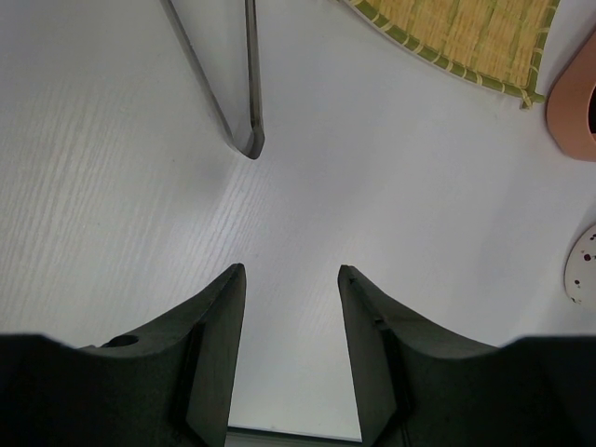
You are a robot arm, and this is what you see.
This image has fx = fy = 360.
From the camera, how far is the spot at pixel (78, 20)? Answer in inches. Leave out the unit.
8.2
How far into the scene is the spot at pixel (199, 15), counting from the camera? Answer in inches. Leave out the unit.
9.0
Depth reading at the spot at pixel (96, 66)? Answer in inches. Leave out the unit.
8.5
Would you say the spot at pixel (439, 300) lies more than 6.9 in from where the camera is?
Yes.
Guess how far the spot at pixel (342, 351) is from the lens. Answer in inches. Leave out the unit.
13.3
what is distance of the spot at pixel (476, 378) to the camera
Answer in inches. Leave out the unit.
1.8
